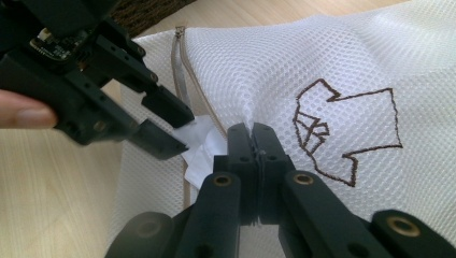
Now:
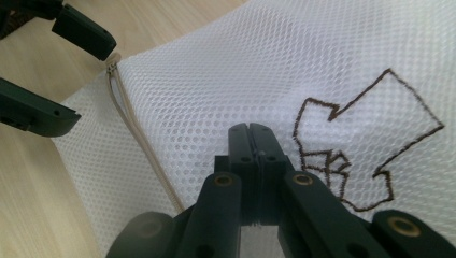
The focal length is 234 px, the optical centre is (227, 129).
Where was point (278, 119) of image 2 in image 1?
hidden
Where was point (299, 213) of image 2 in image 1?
on the gripper
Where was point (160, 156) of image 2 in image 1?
hidden
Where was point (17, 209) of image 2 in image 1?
[77, 226]
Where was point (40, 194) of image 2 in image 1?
[97, 215]
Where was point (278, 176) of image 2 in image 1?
on the gripper
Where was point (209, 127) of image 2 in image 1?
hidden
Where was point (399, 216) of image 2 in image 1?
on the gripper
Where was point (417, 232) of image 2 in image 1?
on the gripper
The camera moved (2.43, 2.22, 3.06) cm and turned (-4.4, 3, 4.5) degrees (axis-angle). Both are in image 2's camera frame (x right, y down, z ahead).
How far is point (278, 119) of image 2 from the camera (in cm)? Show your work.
Match in image 1: hidden, so can't triangulate
Estimated depth ≈ 13.2 cm
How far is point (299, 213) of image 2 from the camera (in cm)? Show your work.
Match in image 1: it moves with the camera, so can't triangulate
Estimated depth ≈ 6.1 cm
